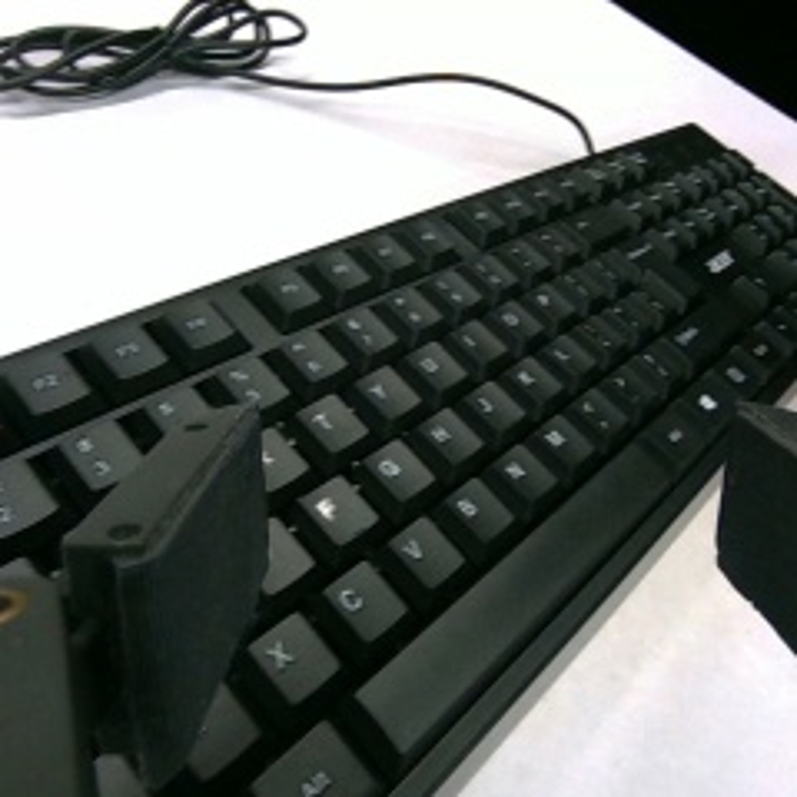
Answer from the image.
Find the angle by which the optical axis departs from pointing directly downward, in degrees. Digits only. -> 43
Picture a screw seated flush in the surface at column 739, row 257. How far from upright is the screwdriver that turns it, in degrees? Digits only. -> 1
